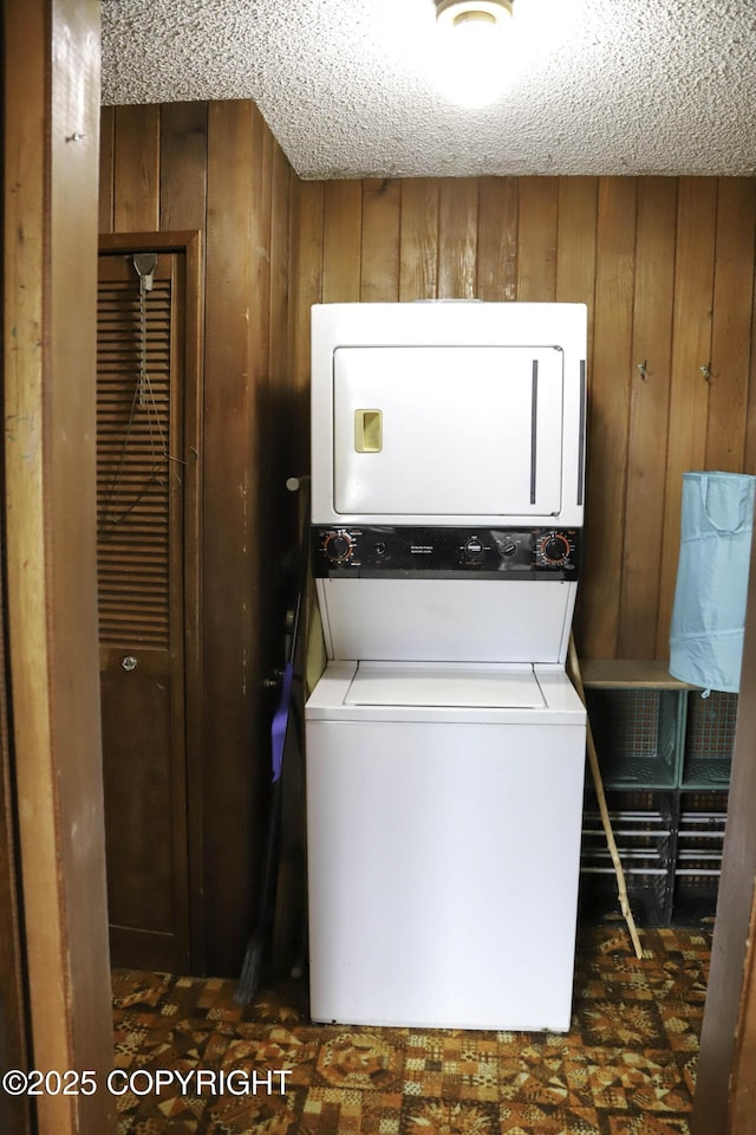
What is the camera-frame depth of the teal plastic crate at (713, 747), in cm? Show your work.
Edges: (713, 692), (706, 790)
Real size across the line of sight ≈ 31.4 cm
Apparent size = sqrt((713 - 706)^2 + (790 - 692)^2) = 98 px
Focal length ≈ 880 px
Depth = focal length * real size / apparent size = 880 * 31.4 / 98 = 282.0 cm
